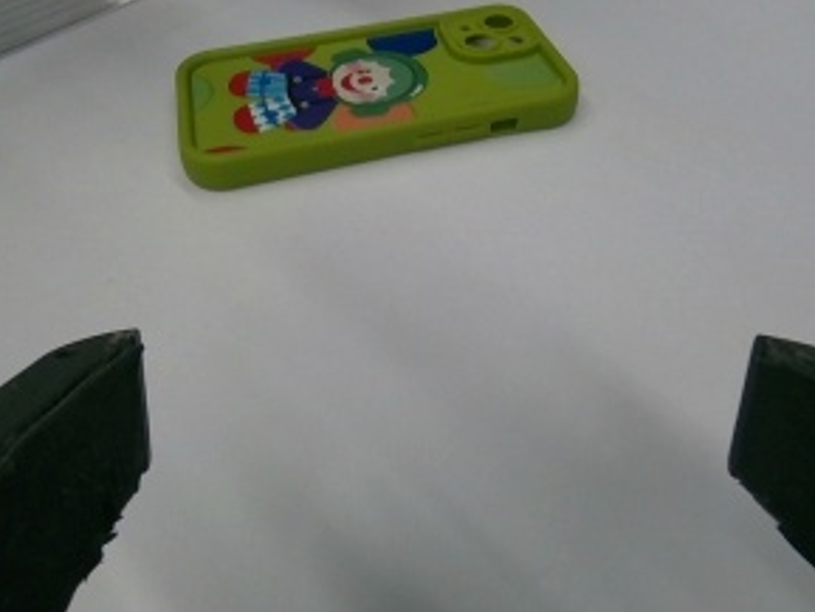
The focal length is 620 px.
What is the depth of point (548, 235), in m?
0.200
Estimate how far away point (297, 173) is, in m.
0.223
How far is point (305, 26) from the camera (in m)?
0.290
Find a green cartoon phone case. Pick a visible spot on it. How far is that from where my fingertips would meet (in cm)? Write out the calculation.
Where the fingertips would meet: at (426, 340), depth ≈ 11.2 cm
Green cartoon phone case: at (345, 97), depth ≈ 23.4 cm
Ahead = object depth - fingertip depth = 23.4 - 11.2 = 12.2 cm
Right of the fingertips ≈ -2.1 cm
Down from the fingertips ≈ -8.6 cm
Total distance = √(ahead² + right² + down²) = √(12.2² + (-2.1)² + (-8.6)²) = 15.1 cm
